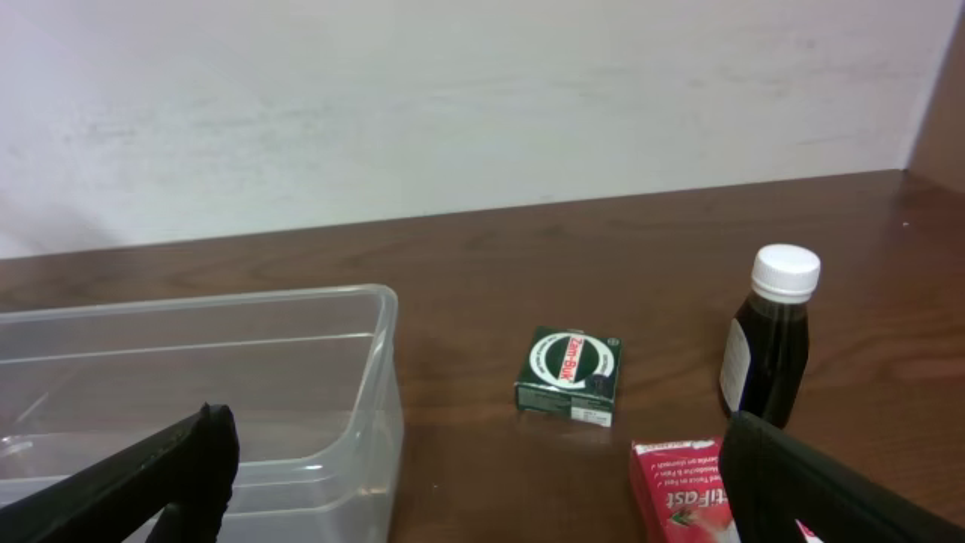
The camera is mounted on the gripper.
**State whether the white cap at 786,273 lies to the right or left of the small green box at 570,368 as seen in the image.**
right

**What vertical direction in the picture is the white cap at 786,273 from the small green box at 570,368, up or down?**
up

